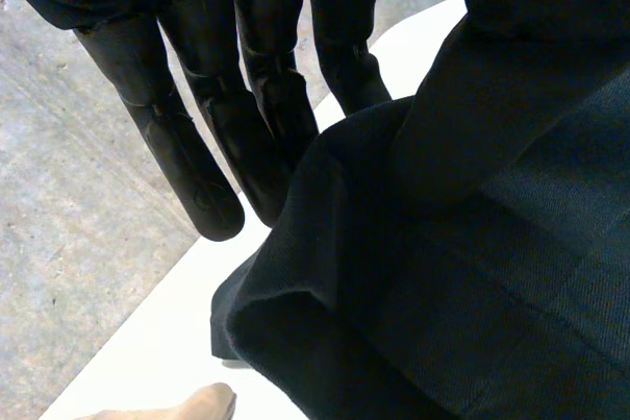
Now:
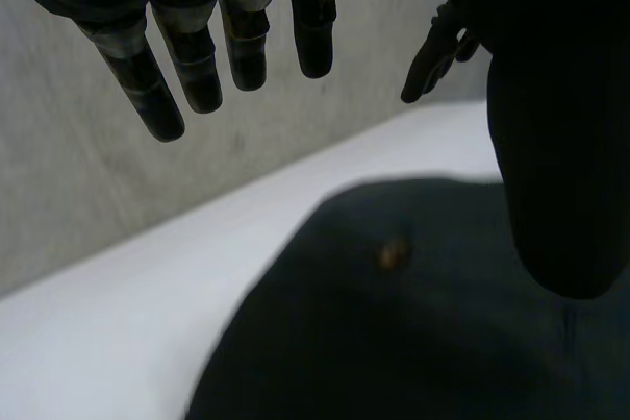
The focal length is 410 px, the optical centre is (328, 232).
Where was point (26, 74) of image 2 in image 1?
[65, 137]
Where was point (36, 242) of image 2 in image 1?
[129, 270]
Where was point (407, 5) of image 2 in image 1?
out of view
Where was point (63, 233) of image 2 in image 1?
[145, 256]
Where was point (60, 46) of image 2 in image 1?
[79, 102]
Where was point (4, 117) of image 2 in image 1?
[64, 179]
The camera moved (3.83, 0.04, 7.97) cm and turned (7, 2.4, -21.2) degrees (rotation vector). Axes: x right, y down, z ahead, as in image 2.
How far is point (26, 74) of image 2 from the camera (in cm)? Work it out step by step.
Same point in image 1: (65, 137)
Lens distortion: small
Corrected for the turn = (65, 137) rotated by (-7, -2.4, 21.2) degrees = (93, 96)
Shift in x = 93 − 26 = 67 px
Pixels from centre = 93 − 328 = -235 px
Depth = (focal length × move right − pixels from centre × move ahead) / shift = (410 × 3.83 − (-235) × 7.97) / 67 = (1570.3 − (-1872.95)) / 67 = 3443.25 / 67 = 51.4 cm
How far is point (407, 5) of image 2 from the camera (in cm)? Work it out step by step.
Same point in image 1: out of view, so can't triangulate
Depth ≈ 84.3 cm
